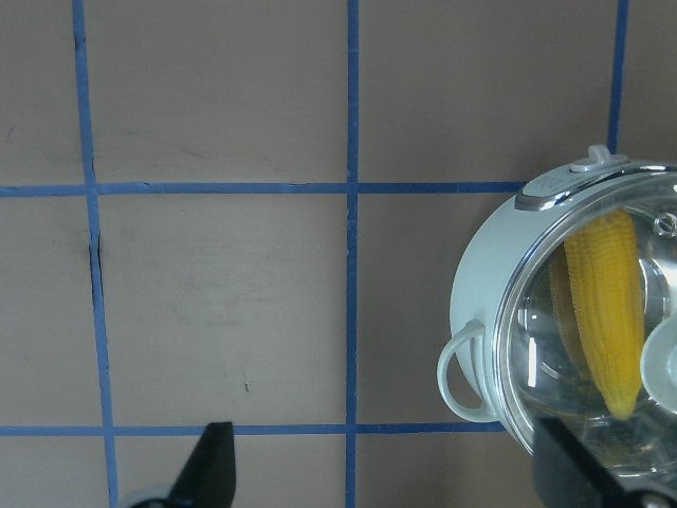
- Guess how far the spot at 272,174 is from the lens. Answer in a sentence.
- Seen from the camera, the spot at 272,174 lies at a depth of 45.2 cm.
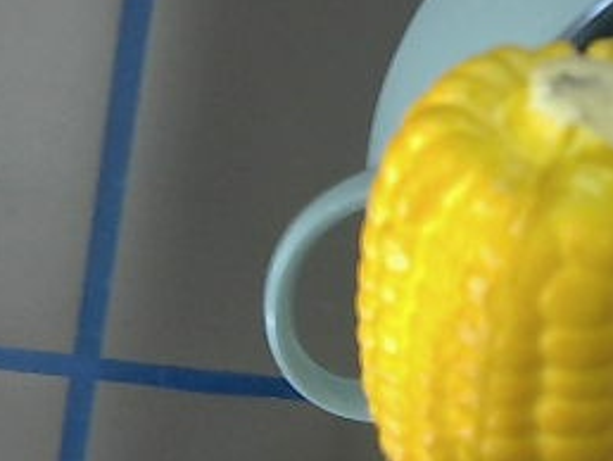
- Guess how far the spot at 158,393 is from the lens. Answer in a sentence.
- Seen from the camera, the spot at 158,393 lies at a depth of 44.7 cm.
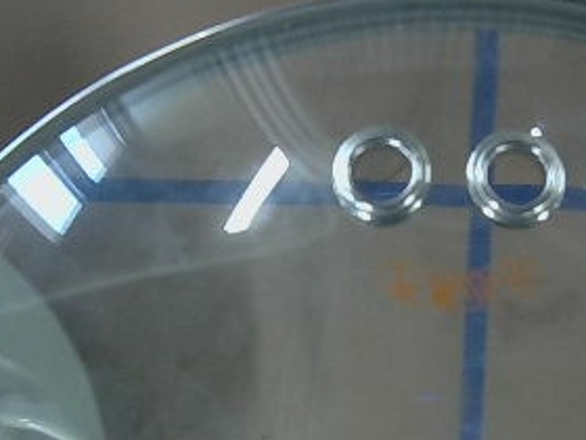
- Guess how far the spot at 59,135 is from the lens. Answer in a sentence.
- Seen from the camera, the spot at 59,135 lies at a depth of 19.4 cm.
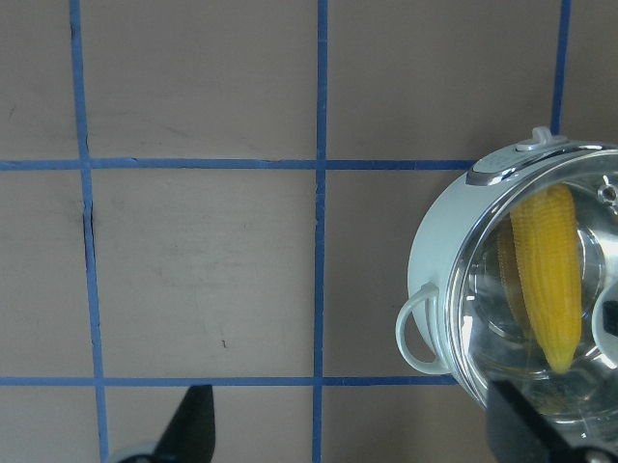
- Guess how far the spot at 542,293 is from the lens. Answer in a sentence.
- Seen from the camera, the spot at 542,293 lies at a depth of 39.3 cm.
